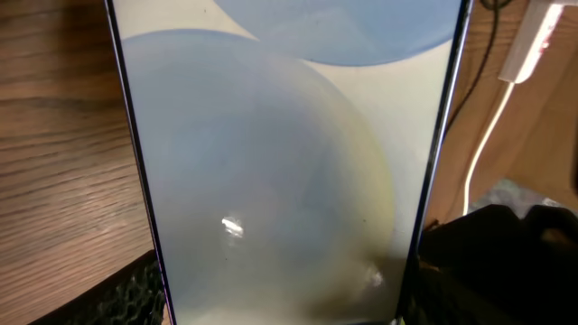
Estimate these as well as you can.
fingertip-to-phone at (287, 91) displacement = right 0 inches, up 2 inches, back 0 inches
